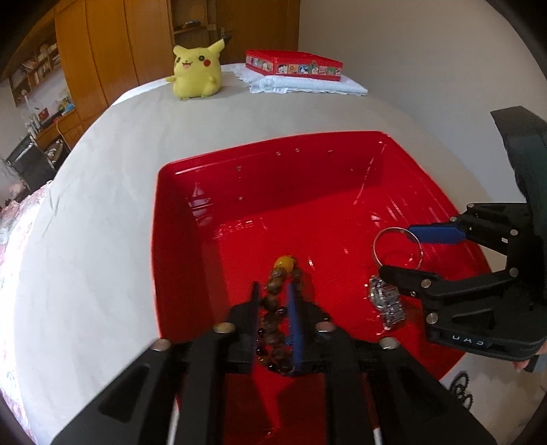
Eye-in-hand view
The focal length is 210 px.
For the yellow plush toy near column 197, row 74 versus point column 338, row 143, the deeper object is the yellow plush toy near column 197, row 74.
For the sheeted bed near column 103, row 212 versus point column 143, row 98, the deeper object is point column 143, row 98.
For point column 288, row 395 versus point column 122, row 94, the deeper object is point column 122, row 94.
For point column 161, row 227 versus point column 394, row 109, the deeper object is point column 394, row 109.
